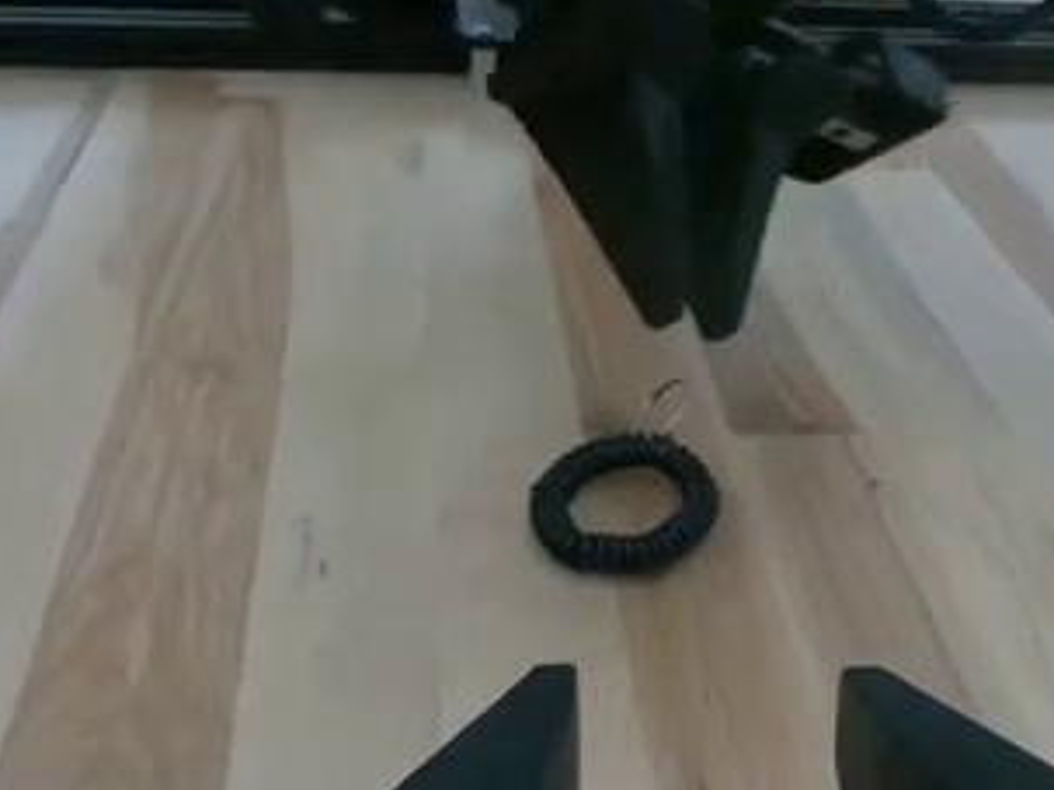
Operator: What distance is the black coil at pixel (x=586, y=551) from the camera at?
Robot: 27.9 centimeters
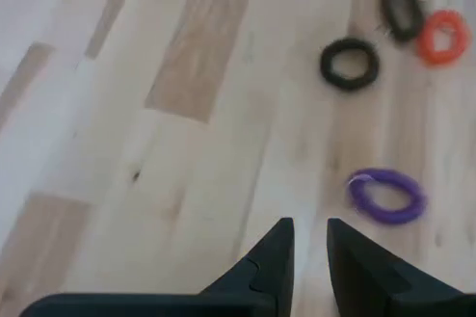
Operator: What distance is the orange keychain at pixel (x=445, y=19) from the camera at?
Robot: 27.7 centimeters
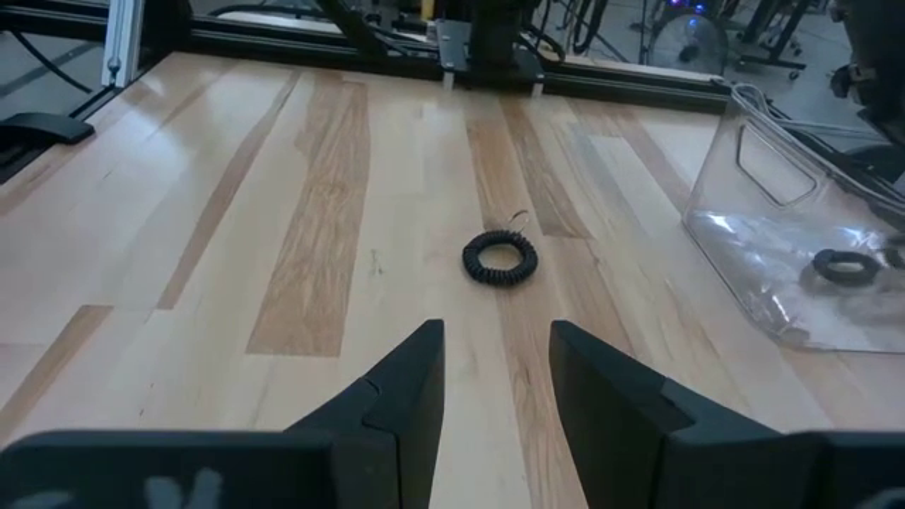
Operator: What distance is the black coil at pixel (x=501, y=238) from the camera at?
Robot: 31.5 centimeters
